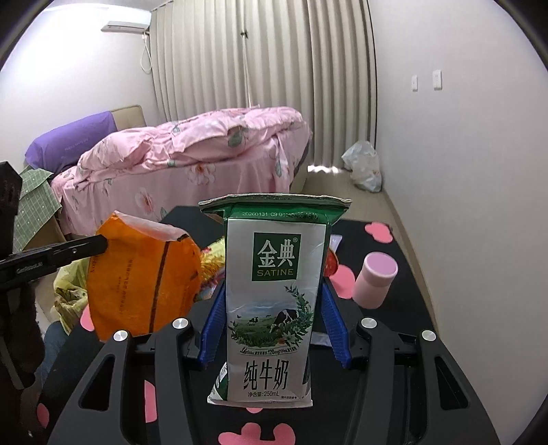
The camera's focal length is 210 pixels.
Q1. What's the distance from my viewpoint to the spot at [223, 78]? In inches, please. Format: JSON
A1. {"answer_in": 76.7}

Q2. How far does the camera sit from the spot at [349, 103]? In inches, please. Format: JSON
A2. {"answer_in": 71.7}

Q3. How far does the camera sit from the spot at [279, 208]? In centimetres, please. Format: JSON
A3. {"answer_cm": 10.4}

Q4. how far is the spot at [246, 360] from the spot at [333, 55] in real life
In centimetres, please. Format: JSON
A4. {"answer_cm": 244.3}

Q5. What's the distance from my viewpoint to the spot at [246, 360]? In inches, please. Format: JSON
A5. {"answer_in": 3.9}

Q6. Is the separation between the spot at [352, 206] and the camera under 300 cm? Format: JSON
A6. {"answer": true}

